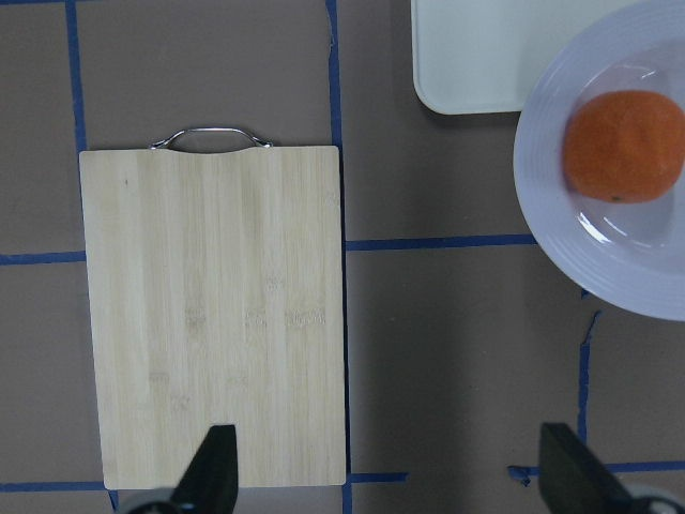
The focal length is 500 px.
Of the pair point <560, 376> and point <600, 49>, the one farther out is point <560, 376>.
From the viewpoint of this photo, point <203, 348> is 48 cm away.
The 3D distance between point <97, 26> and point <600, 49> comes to 43 cm.
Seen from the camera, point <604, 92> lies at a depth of 39 cm.
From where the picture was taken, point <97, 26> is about 45 cm away.
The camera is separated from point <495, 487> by 51 cm.
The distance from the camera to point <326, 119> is 46 cm.
